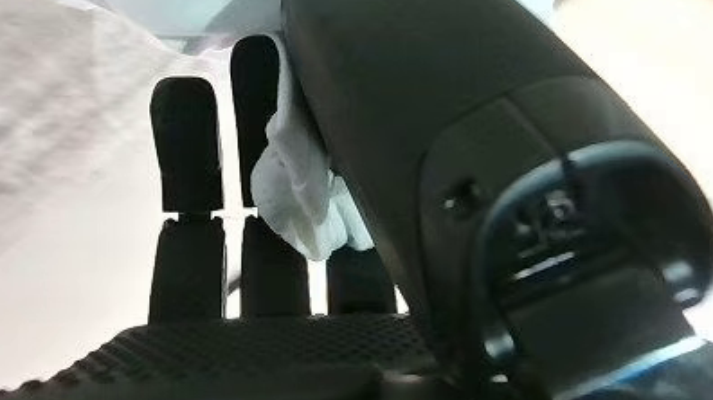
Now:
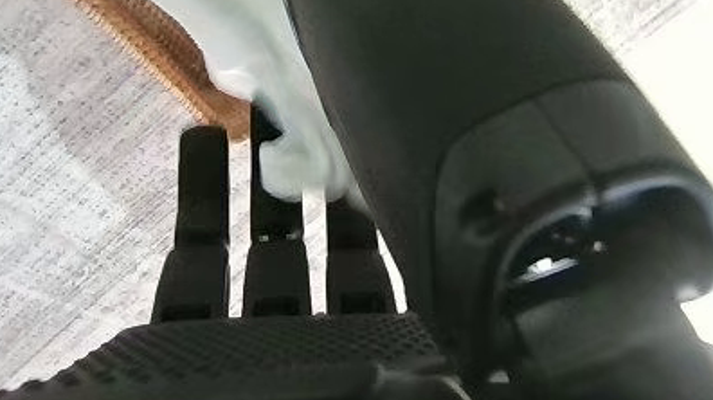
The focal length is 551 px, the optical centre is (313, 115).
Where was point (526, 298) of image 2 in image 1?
on the gripper
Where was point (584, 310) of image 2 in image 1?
on the gripper
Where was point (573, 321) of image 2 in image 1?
on the gripper
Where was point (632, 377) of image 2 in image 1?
on the gripper
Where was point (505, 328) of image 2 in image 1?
on the gripper
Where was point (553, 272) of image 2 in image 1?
on the gripper
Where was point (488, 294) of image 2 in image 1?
on the gripper
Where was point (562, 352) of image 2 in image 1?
on the gripper
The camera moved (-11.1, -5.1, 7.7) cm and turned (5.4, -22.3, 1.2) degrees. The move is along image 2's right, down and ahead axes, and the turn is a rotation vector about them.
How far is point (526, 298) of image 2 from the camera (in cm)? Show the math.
Match in image 1: it moves with the camera, so can't triangulate
Depth by eye ≈ 5.2 cm
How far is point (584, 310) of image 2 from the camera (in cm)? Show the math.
Match in image 1: it moves with the camera, so can't triangulate
Depth by eye ≈ 5.1 cm
